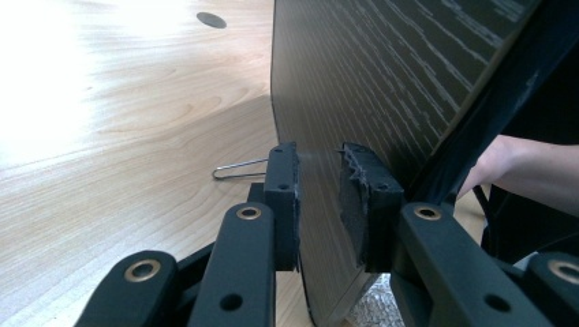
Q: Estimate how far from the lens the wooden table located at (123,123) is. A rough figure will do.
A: 11 in
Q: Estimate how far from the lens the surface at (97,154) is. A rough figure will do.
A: 10 in
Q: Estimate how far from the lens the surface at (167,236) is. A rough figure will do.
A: 9 in
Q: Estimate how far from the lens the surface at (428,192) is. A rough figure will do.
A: 3 in
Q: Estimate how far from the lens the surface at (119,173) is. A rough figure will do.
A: 9 in
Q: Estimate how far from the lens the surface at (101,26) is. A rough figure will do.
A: 14 in
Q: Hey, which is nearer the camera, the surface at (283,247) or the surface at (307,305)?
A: The surface at (283,247)
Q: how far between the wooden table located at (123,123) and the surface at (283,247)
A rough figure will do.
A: 10 in
